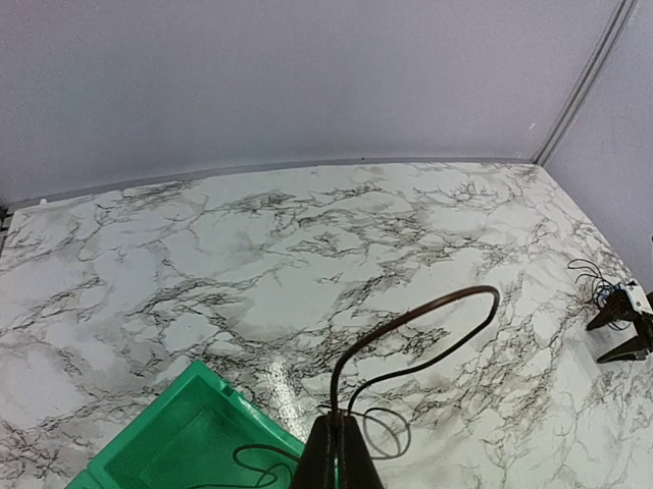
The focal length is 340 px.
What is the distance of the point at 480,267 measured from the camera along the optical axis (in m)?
0.469

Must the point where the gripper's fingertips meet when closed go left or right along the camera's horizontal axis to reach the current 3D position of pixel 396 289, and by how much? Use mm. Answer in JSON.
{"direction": "right", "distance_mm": 76}

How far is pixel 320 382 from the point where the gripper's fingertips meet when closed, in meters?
0.240

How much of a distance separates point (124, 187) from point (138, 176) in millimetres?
29

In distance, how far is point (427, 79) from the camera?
51.2cm

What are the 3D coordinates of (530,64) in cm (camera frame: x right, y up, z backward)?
(39.6, 37.5, -54.4)

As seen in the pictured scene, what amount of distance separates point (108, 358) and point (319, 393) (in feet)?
0.709

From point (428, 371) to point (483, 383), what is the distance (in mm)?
72

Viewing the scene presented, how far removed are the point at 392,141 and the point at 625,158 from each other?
0.571 metres

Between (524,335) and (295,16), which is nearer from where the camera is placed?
(295,16)

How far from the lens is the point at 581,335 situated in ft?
1.382

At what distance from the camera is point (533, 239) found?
54.2cm

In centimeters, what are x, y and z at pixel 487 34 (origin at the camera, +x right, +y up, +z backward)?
(26.2, 36.9, -46.5)

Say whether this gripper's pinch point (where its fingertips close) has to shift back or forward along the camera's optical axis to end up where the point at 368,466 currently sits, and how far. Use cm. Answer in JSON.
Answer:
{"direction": "back", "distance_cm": 2.7}

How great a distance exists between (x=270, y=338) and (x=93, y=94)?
381 millimetres

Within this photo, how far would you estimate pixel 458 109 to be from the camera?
58.7 centimetres

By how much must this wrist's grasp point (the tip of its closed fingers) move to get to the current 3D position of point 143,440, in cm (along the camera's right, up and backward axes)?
(-14.0, -8.6, -10.7)

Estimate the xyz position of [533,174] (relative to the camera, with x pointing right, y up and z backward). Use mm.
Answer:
(479, 183, -716)

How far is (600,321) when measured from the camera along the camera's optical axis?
1.342 ft

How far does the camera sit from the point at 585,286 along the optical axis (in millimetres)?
495

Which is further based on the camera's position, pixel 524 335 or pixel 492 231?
pixel 492 231

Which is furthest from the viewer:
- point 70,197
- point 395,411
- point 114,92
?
point 70,197

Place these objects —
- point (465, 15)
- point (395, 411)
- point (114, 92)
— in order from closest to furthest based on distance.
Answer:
point (395, 411) → point (114, 92) → point (465, 15)

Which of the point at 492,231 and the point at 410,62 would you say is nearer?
the point at 410,62

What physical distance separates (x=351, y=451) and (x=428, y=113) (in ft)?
1.981

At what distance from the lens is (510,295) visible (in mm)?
445

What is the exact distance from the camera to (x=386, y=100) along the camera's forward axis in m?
0.521
